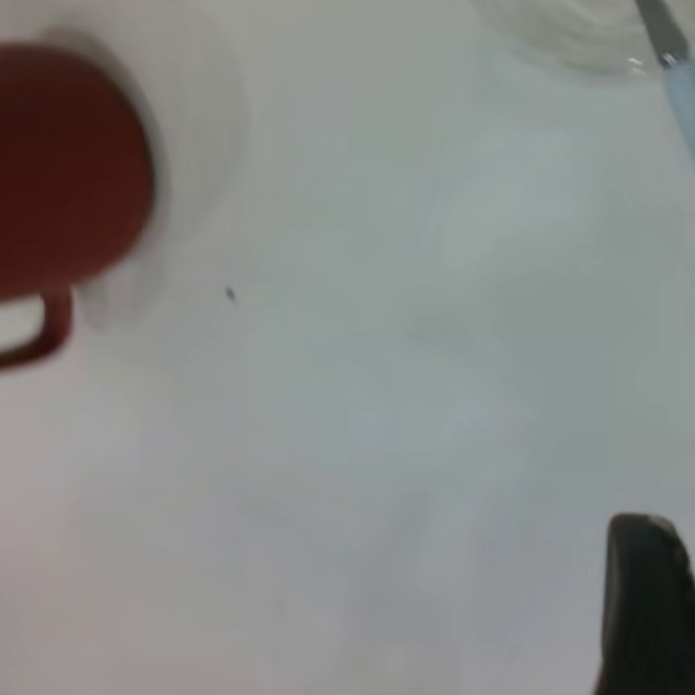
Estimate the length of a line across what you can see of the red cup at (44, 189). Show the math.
Real size ≈ 12.3 cm
Endpoints: (44, 47), (44, 356)
Apparent size = 356 - 47 = 309 px
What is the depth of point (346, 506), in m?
0.382
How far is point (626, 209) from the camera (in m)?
0.273
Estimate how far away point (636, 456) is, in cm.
30.2
